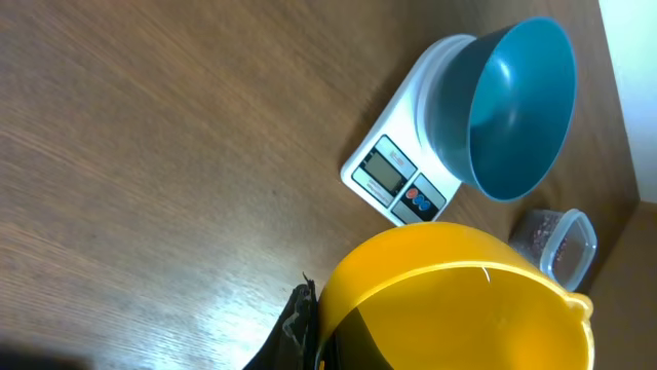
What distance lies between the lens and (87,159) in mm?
227

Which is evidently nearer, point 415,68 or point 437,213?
point 415,68

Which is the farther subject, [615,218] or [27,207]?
[615,218]

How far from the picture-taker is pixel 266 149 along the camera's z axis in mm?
293

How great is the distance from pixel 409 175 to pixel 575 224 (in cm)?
37.6

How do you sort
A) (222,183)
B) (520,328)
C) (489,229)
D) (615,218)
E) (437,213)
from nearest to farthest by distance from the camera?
(520,328)
(222,183)
(437,213)
(489,229)
(615,218)

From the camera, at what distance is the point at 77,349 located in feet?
0.83

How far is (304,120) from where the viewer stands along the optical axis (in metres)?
0.30

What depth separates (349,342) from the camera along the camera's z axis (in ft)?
0.21

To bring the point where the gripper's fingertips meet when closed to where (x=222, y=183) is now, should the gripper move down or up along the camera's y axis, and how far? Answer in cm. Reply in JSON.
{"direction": "up", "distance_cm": 3.5}

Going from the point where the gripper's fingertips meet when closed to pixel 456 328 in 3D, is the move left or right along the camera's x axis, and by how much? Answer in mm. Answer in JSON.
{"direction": "right", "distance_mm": 41}

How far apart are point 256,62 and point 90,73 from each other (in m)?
0.11

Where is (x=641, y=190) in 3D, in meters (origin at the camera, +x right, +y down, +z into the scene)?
(0.810, 0.014, 0.856)

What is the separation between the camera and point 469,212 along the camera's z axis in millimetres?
479

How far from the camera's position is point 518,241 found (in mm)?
547

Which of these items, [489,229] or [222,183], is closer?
[222,183]

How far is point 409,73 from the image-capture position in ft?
1.12

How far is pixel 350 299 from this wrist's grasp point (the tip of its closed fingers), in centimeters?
2.3

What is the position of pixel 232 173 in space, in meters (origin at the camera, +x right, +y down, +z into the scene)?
(-0.082, -0.010, 0.282)

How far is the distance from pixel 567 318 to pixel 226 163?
0.808 feet

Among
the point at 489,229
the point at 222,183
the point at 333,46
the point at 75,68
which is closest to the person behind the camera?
the point at 75,68

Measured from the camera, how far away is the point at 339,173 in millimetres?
340

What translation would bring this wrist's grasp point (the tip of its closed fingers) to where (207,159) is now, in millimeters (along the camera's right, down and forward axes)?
(-97, -54, 174)

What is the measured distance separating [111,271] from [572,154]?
0.72 meters

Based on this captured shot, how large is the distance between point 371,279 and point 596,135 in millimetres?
771

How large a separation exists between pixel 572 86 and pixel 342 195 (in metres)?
0.26

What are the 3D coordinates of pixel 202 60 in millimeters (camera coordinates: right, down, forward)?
(-94, -94, 248)
